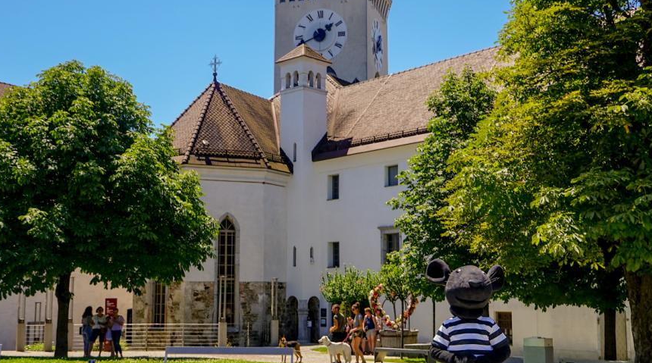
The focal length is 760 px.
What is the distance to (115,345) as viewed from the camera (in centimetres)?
2673

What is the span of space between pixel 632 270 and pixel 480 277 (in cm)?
686

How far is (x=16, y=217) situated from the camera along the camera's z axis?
959 inches

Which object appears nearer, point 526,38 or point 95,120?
point 526,38

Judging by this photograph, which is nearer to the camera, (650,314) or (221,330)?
(650,314)

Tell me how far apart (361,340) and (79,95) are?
12651 millimetres

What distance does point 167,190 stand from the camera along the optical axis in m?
25.8

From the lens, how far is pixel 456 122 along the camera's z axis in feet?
90.0

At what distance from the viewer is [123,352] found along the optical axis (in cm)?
3261

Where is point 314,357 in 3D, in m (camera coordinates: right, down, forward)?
(-0.44, 6.61, 28.46)

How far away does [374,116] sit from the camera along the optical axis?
1649 inches

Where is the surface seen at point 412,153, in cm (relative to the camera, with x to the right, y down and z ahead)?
(428, -138, 3735)

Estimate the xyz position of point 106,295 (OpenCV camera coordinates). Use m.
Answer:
(-13.22, 6.91, 45.93)

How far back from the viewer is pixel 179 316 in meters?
37.8

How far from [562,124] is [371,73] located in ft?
187

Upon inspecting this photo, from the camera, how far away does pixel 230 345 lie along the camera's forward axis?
122 ft

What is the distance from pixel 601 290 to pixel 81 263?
16072 mm

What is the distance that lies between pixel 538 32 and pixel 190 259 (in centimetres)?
1519

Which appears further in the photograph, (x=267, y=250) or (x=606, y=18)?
(x=267, y=250)

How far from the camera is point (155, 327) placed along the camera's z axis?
1484 inches

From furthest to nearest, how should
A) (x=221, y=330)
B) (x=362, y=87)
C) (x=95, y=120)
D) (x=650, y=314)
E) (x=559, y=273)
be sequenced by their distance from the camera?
(x=362, y=87) → (x=221, y=330) → (x=95, y=120) → (x=559, y=273) → (x=650, y=314)

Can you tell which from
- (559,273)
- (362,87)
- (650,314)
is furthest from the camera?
(362,87)

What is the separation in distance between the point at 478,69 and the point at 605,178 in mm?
25180
